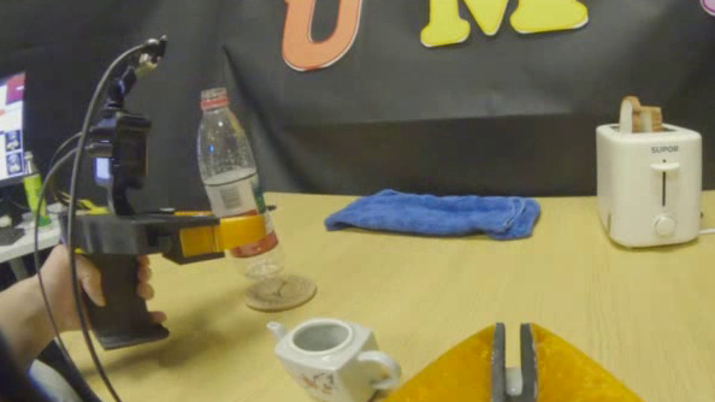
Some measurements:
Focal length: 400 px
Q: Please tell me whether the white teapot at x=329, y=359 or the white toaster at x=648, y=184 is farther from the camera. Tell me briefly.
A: the white toaster
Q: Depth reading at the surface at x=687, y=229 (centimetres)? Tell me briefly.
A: Around 33.7 cm.
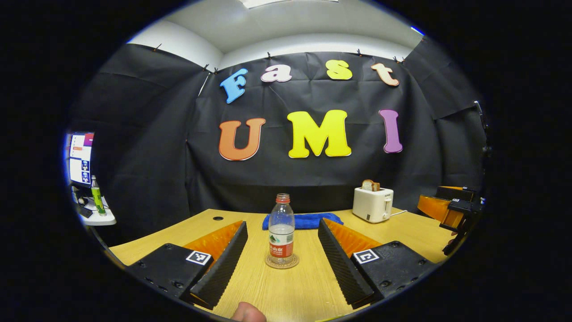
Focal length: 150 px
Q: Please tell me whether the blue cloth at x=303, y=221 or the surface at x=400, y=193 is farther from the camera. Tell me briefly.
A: the surface at x=400, y=193
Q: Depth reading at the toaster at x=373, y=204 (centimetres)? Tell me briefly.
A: Around 47.6 cm.
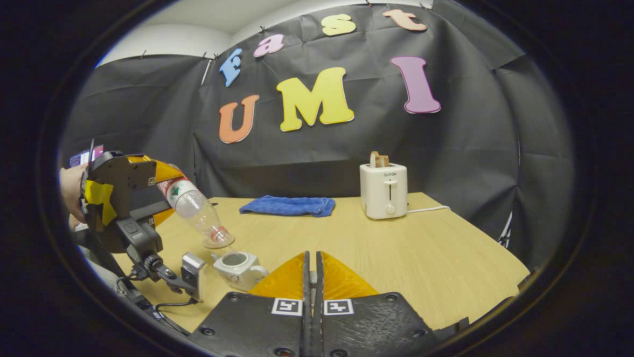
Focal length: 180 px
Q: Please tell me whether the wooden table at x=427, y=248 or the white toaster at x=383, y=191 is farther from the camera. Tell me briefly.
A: the white toaster
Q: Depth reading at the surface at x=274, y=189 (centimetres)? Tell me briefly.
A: Around 83.3 cm.
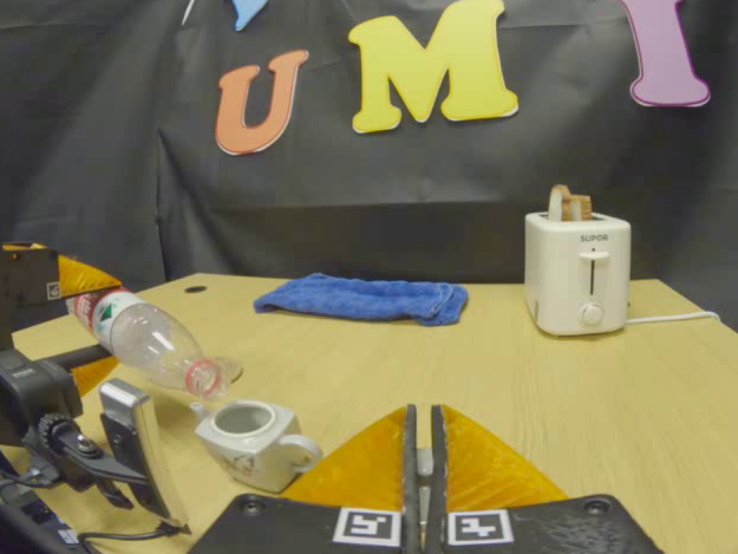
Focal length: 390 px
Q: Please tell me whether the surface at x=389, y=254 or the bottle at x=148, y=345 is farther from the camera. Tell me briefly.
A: the surface at x=389, y=254
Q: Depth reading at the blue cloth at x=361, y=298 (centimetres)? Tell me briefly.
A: Around 63.3 cm.
